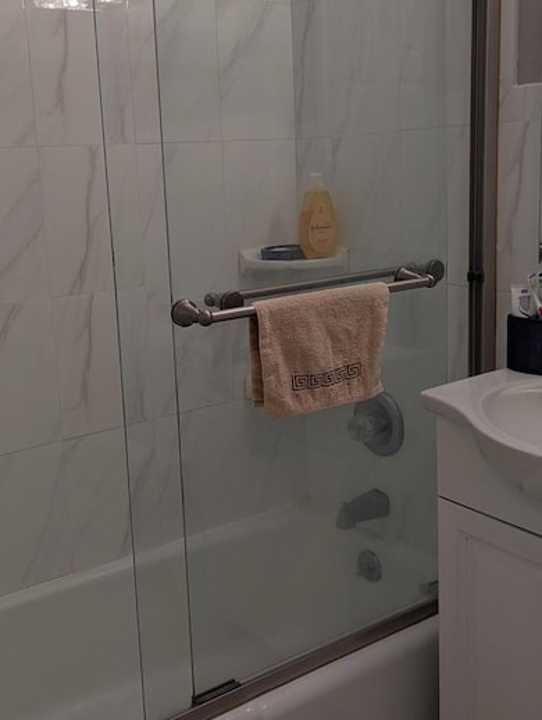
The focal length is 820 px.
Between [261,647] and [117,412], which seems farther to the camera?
[117,412]

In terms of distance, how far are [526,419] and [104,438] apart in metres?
1.08

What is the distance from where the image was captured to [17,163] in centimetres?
190

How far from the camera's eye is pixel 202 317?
1.47 metres

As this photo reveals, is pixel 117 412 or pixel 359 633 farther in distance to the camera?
pixel 117 412

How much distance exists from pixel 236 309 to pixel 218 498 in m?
0.38

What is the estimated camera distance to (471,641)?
5.33 ft

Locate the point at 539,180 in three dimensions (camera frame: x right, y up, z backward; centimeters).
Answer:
(57, 38, -177)

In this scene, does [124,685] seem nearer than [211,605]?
No

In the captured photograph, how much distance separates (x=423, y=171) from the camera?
1803 millimetres

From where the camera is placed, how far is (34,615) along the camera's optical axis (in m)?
2.07

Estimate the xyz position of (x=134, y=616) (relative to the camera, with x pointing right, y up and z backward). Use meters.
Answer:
(-0.36, -0.66, -2.17)

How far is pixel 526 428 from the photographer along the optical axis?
159 centimetres

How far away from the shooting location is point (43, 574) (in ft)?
7.00

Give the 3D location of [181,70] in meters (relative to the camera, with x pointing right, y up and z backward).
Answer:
(-0.16, 0.50, -1.40)

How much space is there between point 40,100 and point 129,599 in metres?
1.28

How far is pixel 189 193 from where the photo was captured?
145 cm

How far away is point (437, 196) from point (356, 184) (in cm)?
25

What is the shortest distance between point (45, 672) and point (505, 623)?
1117 mm

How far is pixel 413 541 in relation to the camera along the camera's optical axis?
76.8 inches

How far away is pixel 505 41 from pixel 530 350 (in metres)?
0.68
